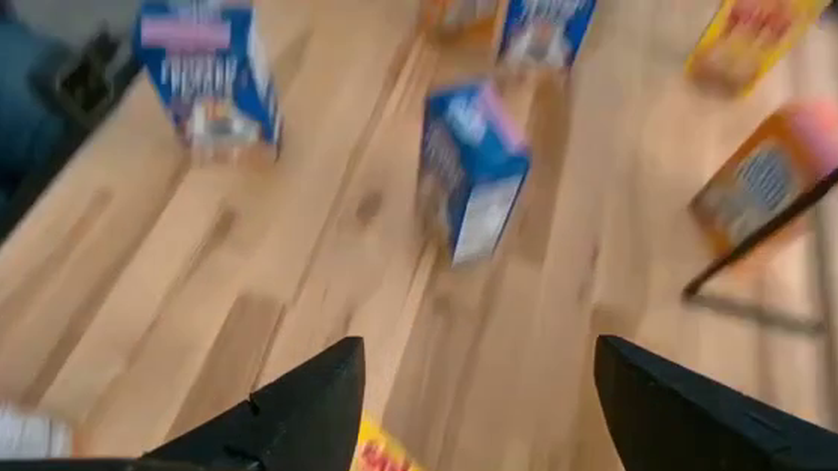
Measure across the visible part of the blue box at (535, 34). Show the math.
Physical span ≈ 7.5 cm
Opposite edges: (501, 34), (584, 34)
Span in the image = 584 - 501 = 83 px
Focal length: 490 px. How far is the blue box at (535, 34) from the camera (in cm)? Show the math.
Depth = focal length * physical span / span in the image = 490 * 7.5 / 83 = 44.3 cm
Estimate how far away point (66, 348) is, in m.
0.339
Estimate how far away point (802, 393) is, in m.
0.374
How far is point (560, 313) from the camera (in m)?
0.386
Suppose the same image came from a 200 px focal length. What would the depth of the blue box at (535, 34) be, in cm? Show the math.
Depth = focal length * physical span / span in the image = 200 * 7.5 / 83 = 18.1 cm
